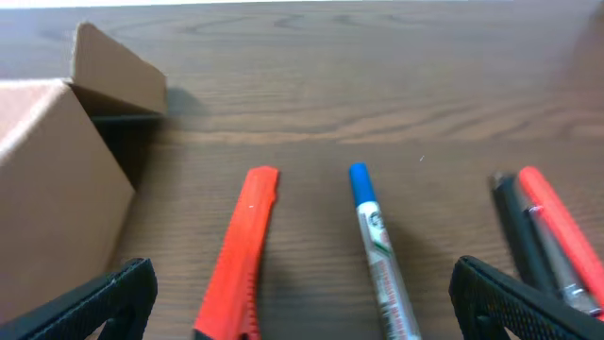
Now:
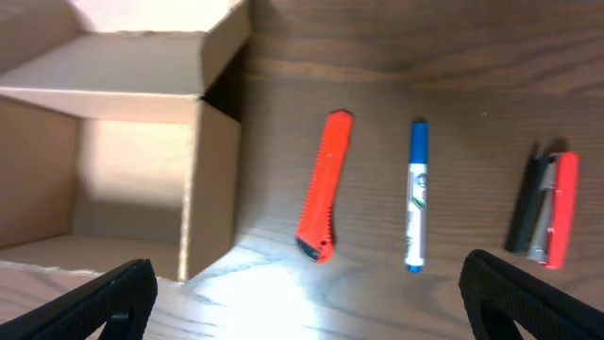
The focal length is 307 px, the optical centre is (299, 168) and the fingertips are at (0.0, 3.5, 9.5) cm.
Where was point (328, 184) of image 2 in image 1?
[249, 240]
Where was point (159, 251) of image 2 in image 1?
out of view
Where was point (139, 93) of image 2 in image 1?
out of view
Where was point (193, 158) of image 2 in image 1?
[19, 137]
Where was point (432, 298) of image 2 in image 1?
out of view
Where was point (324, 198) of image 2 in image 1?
[243, 261]
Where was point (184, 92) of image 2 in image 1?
[44, 78]
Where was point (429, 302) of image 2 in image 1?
out of view
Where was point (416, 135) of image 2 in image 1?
[356, 174]
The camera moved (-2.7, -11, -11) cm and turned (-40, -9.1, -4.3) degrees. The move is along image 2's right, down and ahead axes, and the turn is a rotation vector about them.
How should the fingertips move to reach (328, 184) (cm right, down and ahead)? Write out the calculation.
In image 1: (249, 240)
Lens distortion: small
Corrected for the turn = (249, 240) rotated by (40, 9.1, 4.3) degrees = (301, 11)
Parallax in y = 11 - 184 = -173 px
Pixels from centre = 11 - 168 = -157 px
Depth = (focal length * move down - pixels from centre * move ahead) / parallax = (307 * (-11) - (-157) * (-11)) / (-173) = (-3377 - 1727) / (-173) = -5104 / (-173) = 29.5 cm
Right of the camera = (x - centre x) * depth / focal length = (328 - 299) * 29.5 / 307 = 2.8 cm
Down from the camera = (y - centre y) * depth / focal length = (184 - 168) * 29.5 / 307 = 1.5 cm
Offset = (right, down, depth) - fingertips = (2.8, 1.5, 29.5) - (0.0, 3.5, 9.5) = (2.8, -2.0, 20.0) cm
Between the fingers? no
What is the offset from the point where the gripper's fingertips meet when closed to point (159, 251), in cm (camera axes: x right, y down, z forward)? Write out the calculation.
In image 1: out of view, so can't triangulate
Depth ≈ 28.9 cm
Right of the camera = (x - centre x) * depth / focal length = (159 - 299) * 28.9 / 307 = -13.2 cm
Down from the camera = (y - centre y) * depth / focal length = (251 - 168) * 28.9 / 307 = 7.8 cm
Offset = (right, down, depth) - fingertips = (-13.2, 7.8, 28.9) - (0.0, 3.5, 9.5) = (-13.2, 4.3, 19.4) cm
Between the fingers? no
